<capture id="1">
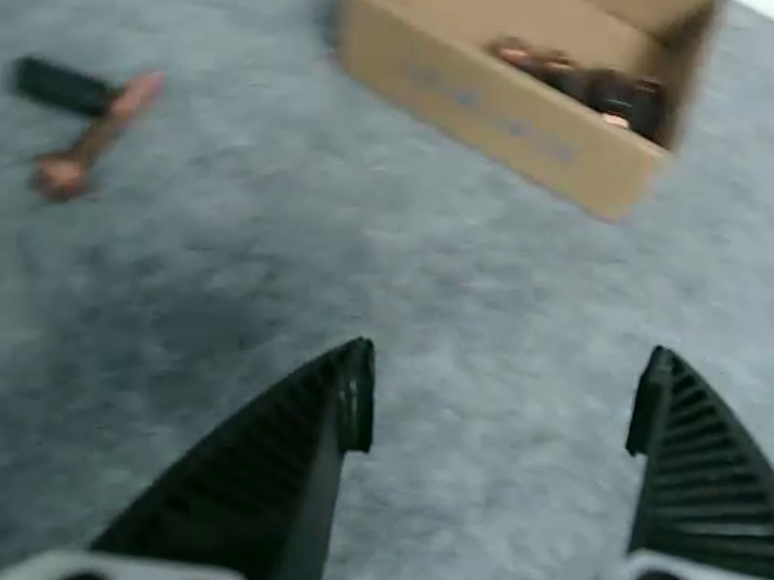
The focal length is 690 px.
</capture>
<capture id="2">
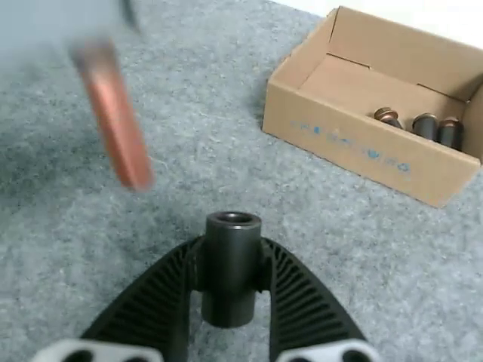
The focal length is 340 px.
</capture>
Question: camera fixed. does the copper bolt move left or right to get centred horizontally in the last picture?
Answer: right

